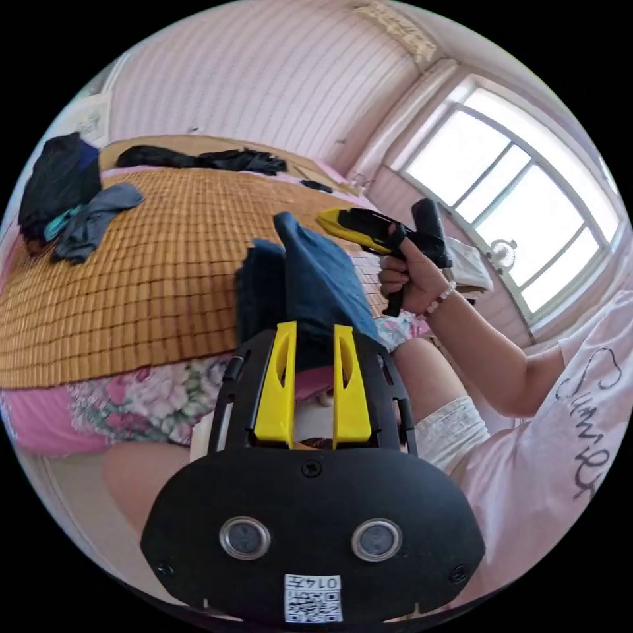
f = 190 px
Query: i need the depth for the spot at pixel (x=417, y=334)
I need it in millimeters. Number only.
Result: 569
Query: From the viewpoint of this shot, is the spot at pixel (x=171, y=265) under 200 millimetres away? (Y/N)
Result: N
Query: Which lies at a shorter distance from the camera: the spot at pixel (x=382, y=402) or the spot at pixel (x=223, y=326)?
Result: spot at pixel (x=382, y=402)
